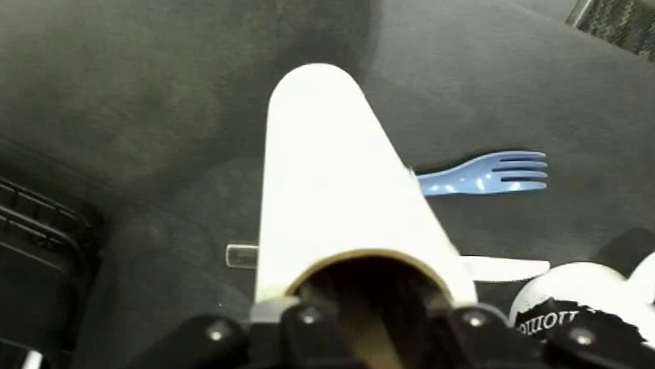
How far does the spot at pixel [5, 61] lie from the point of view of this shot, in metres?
around 0.379 metres
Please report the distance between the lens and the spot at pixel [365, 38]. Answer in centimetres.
around 38.2 centimetres
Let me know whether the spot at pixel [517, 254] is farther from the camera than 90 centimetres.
no
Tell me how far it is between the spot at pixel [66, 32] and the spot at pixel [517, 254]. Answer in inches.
around 12.9 inches
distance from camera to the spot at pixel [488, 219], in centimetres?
around 42.5 centimetres
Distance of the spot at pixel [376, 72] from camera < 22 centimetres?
no
